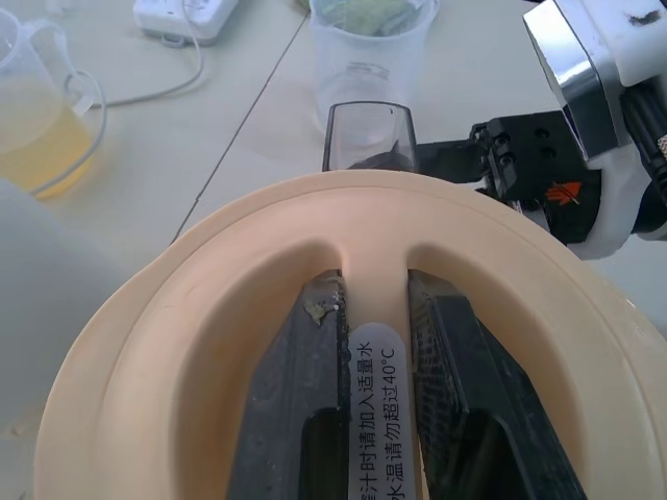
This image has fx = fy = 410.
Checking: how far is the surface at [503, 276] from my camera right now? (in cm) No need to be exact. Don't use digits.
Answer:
Ten centimetres.
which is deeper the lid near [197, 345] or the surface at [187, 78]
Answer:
The surface at [187, 78].
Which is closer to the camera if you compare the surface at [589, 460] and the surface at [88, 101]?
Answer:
The surface at [589, 460].
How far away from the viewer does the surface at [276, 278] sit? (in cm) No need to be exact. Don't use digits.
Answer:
Ten centimetres.
